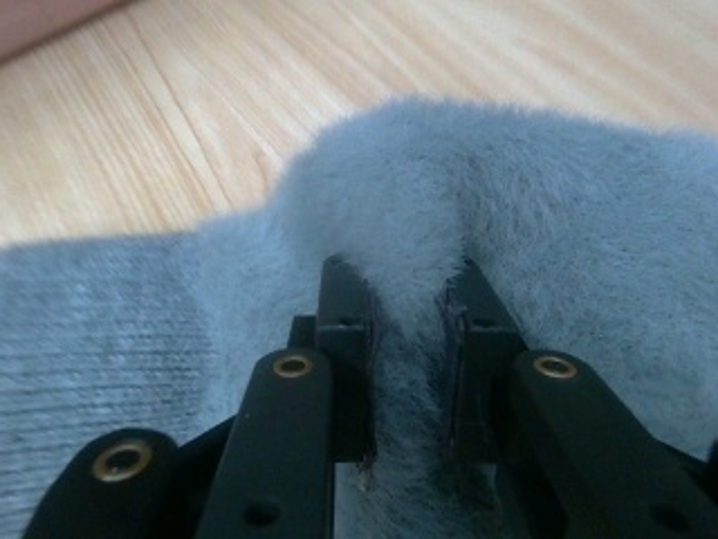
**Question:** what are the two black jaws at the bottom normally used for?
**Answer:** they're used for gripping and picking things up.

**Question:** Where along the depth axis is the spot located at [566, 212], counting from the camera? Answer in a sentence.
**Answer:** The spot located at [566, 212] is at a depth of 12.0 cm.

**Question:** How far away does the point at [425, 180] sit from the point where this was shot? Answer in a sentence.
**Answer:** The point at [425, 180] has a depth from the camera of 11.4 cm.

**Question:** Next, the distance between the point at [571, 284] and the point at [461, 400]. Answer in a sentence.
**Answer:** The segment joining the point at [571, 284] and the point at [461, 400] has a length of 4.5 cm.

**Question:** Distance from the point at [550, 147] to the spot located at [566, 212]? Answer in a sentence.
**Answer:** A straight line from the spot located at [566, 212] to the point at [550, 147] would be 2.1 cm long.

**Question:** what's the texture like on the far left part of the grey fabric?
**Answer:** ribbed and knitted

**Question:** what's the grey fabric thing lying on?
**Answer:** it's lying on a light wooden surface.

